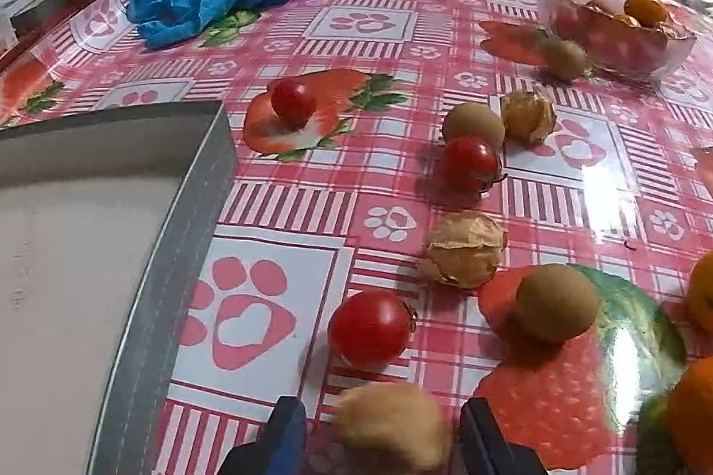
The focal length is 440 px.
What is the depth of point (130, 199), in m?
0.172
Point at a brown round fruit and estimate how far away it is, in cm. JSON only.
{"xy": [557, 302], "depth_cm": 12.6}
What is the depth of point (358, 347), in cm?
12.5
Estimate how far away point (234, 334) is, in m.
0.143
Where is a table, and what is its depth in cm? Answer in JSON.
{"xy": [648, 209], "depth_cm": 17.9}
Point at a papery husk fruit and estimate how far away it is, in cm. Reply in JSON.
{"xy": [394, 430], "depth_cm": 10.8}
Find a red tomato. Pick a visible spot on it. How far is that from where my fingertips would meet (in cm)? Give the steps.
Where the fingertips would meet: pixel (379, 409), depth ≈ 13.1 cm
Red tomato: pixel (369, 327), depth ≈ 12.4 cm
Forward = object depth - fingertip depth = 12.4 - 13.1 = -0.7 cm
Right of the fingertips ≈ -0.3 cm
Down from the fingertips ≈ -2.6 cm
Total distance = √(forward² + right² + down²) = √((-0.7)² + (-0.3)² + (-2.6)²) = 2.7 cm
